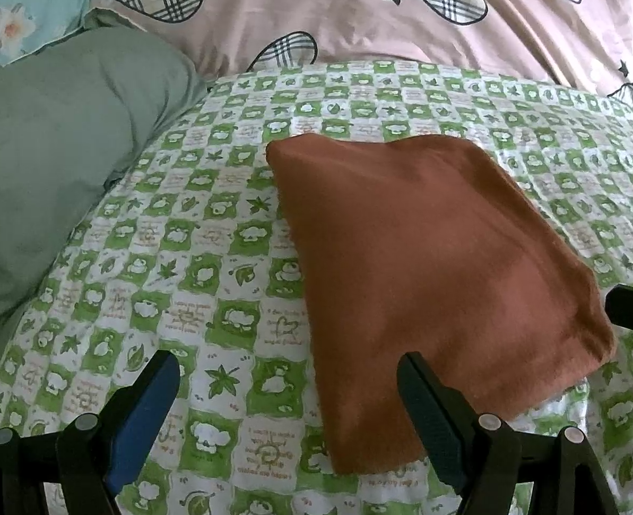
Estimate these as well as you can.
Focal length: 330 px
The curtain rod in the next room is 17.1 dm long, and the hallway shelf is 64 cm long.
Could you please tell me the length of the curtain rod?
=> 17.1 dm
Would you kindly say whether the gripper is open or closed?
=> It is open
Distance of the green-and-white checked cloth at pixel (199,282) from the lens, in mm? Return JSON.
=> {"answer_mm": 277}
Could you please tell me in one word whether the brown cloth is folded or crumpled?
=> Folded
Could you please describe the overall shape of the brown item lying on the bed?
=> Roughly rectangular
